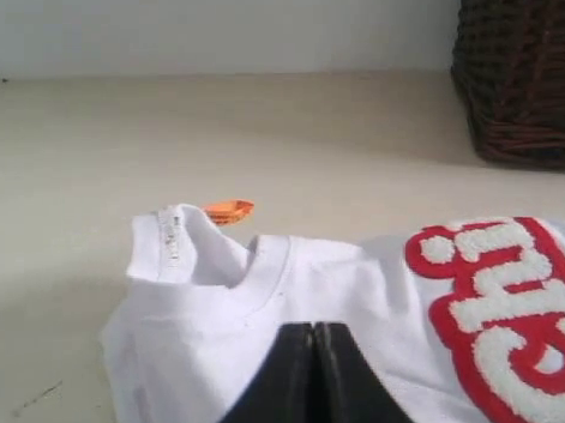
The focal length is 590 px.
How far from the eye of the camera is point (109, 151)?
1.736 ft

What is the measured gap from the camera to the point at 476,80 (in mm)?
531

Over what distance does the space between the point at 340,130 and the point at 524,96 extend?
169 millimetres

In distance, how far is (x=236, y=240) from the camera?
42.4 cm

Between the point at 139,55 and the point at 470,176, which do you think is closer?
the point at 470,176

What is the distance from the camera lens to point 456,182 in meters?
0.48

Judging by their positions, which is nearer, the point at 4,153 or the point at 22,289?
the point at 22,289

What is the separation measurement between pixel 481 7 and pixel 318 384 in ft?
1.64

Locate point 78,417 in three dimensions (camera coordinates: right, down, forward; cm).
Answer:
(-10.4, 10.5, 31.0)

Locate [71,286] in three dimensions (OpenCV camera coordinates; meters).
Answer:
(-0.135, 0.049, 0.389)

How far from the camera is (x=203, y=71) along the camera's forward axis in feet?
2.15

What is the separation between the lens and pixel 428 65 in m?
0.66

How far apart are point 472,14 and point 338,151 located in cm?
18.6

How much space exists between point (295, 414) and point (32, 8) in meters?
0.63

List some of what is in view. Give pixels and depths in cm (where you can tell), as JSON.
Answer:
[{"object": "ribbed collar", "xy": [266, 275], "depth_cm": 31.1}, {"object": "red lettering band", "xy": [529, 326]}, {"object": "orange neck tag", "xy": [228, 207], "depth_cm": 45.6}]

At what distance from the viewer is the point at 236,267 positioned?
1.025 feet

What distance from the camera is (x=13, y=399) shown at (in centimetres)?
32.0

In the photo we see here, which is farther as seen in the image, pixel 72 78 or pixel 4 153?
pixel 72 78
